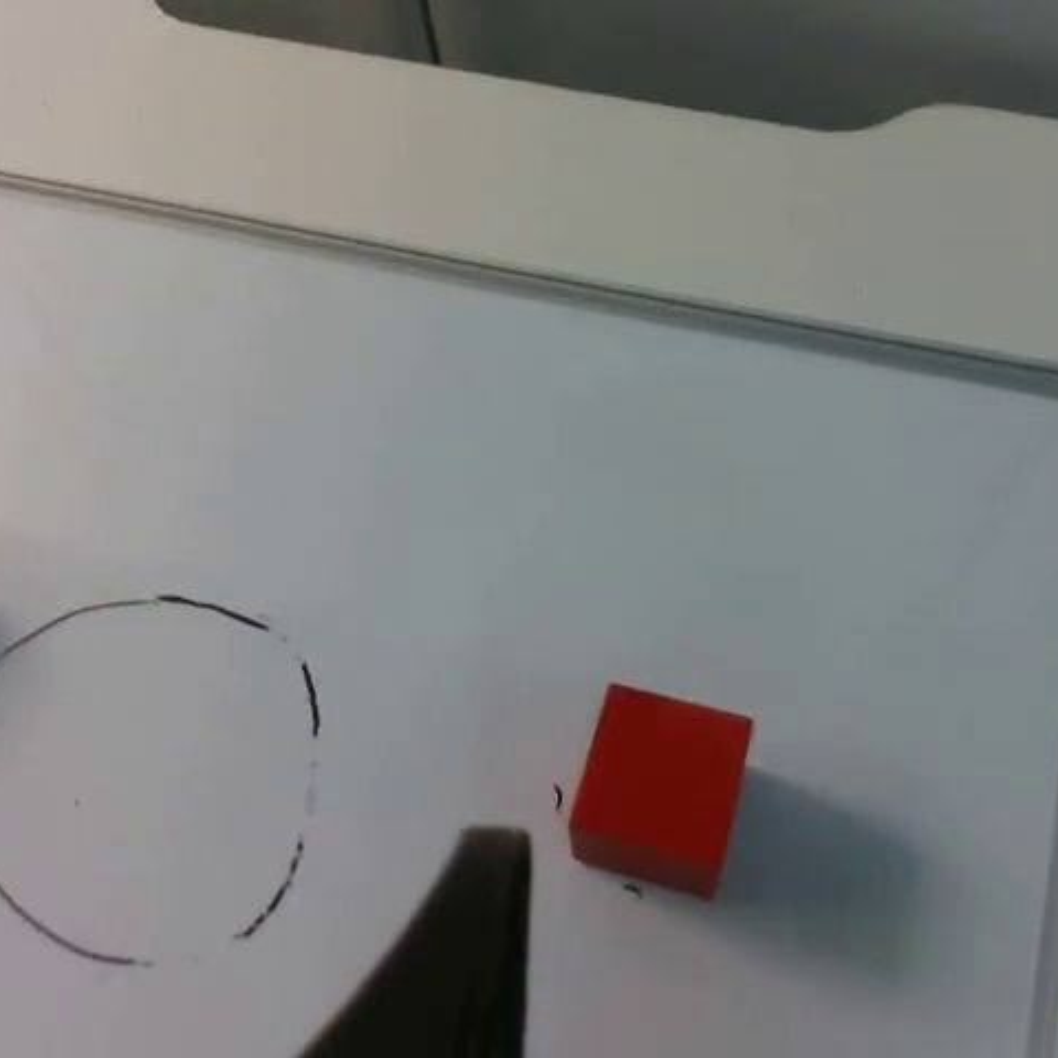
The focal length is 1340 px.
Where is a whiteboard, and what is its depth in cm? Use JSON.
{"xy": [486, 501], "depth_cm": 53.6}
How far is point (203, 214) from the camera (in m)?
0.612
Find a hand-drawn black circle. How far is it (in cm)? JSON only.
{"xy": [157, 600], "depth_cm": 52.3}
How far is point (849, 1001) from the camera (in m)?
0.443
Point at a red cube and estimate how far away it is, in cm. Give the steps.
Pixel: (662, 781)
Edges: (637, 876), (683, 701)
Size in pixels = √((683 - 637)² + (876 - 701)²) = 181 px
Physical size ≈ 6.2 cm
Depth = focal length × physical size / size in pixels = 1340 × 6.2 / 181 = 45.9 cm
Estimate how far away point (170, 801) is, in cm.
48.5
